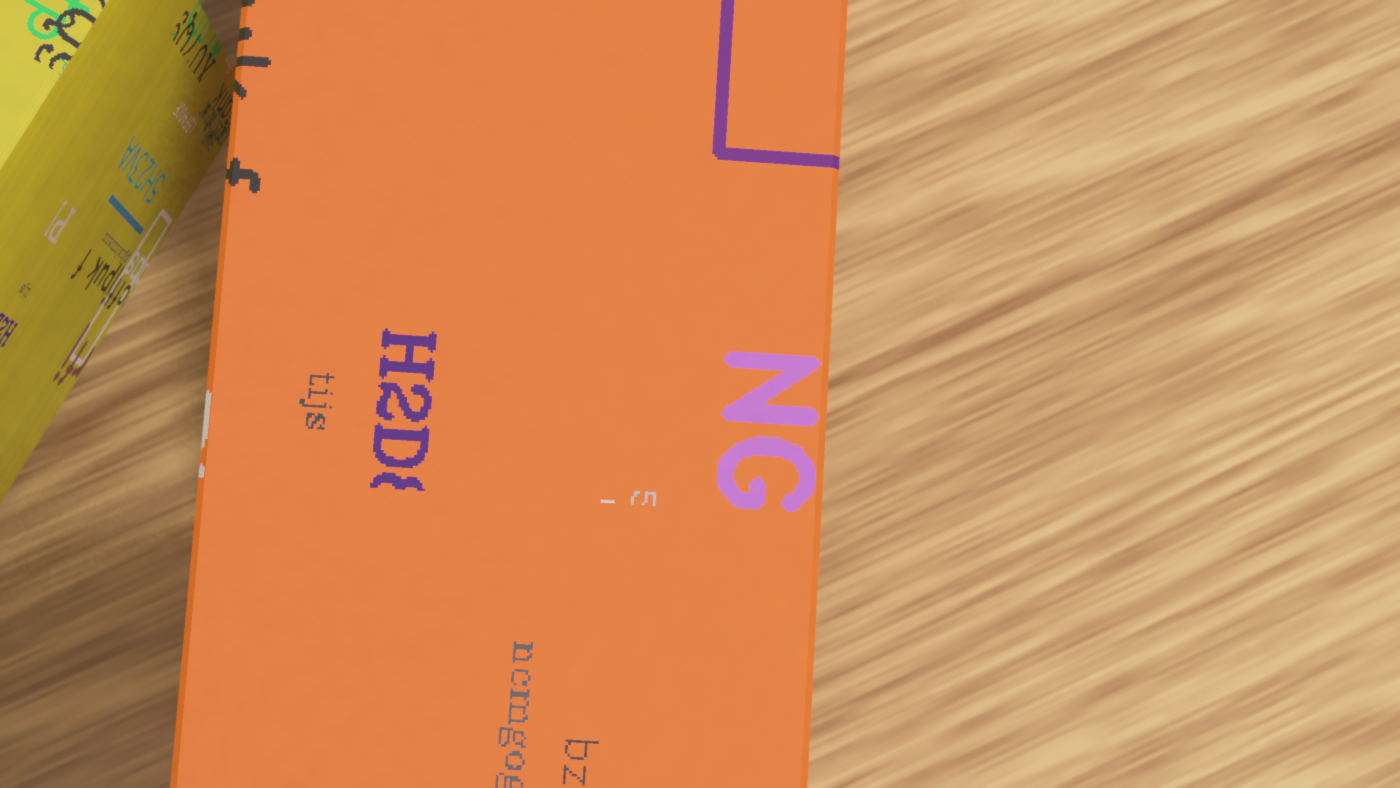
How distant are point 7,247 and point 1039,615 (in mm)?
150

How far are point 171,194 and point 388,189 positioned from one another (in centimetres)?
7.7

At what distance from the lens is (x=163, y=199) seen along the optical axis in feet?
1.016

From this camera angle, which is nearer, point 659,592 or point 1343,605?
point 659,592

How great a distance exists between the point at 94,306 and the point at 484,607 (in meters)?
0.096

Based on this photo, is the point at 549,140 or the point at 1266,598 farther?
the point at 1266,598

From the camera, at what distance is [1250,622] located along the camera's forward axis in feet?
1.056

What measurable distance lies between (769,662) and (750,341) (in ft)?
0.114

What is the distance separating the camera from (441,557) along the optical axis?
241mm

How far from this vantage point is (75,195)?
0.902 ft

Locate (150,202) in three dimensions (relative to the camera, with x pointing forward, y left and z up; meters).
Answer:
(0.305, 0.074, 0.026)

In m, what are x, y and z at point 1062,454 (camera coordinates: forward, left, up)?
(0.324, -0.052, -0.009)

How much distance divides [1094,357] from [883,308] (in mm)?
31

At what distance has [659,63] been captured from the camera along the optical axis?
249 millimetres

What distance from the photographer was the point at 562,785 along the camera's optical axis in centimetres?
23.8

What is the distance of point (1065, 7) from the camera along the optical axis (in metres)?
0.333

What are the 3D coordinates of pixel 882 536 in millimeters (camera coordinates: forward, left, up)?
(321, -26, -20)

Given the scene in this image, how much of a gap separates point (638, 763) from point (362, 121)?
0.249ft

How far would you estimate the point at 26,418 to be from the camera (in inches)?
11.99

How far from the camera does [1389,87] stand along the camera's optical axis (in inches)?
13.15
